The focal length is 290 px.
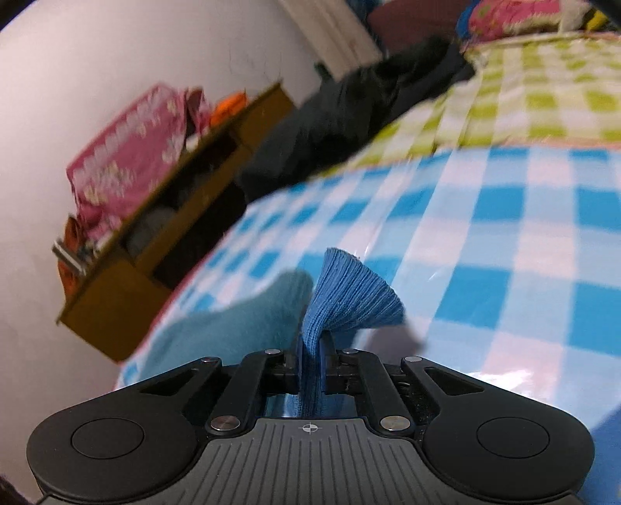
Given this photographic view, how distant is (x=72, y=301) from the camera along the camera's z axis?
772 millimetres

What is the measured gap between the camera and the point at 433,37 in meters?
0.503

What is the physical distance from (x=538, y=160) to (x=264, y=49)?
2.055m

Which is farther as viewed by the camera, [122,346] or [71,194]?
[71,194]

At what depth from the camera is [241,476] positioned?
41 millimetres

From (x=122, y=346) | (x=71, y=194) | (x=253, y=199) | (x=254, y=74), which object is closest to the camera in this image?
(x=253, y=199)

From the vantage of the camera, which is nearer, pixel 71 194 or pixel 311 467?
pixel 311 467

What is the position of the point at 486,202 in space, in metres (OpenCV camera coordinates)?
(0.184, -0.068, 0.259)

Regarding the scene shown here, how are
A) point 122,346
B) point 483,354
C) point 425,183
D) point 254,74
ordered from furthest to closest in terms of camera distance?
point 254,74 > point 122,346 > point 425,183 > point 483,354

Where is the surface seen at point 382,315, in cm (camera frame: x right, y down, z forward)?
(3.6, 2.5, 14.5)

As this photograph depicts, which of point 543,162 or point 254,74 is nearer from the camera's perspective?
point 543,162

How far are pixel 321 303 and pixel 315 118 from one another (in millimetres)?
523

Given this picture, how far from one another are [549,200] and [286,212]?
47.0 centimetres

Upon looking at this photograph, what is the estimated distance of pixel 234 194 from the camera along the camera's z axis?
3.537 ft

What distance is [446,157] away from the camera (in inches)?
13.89

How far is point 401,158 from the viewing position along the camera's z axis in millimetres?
433

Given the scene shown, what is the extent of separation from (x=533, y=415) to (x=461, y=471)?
28 mm

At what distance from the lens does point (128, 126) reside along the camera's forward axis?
3.606 feet

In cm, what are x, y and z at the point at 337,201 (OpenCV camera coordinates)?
(4.3, -11.0, 47.0)

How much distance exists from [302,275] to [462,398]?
0.263 metres

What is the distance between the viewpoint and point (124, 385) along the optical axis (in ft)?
1.634

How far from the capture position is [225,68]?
1.468m

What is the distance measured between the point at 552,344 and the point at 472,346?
0.208 feet
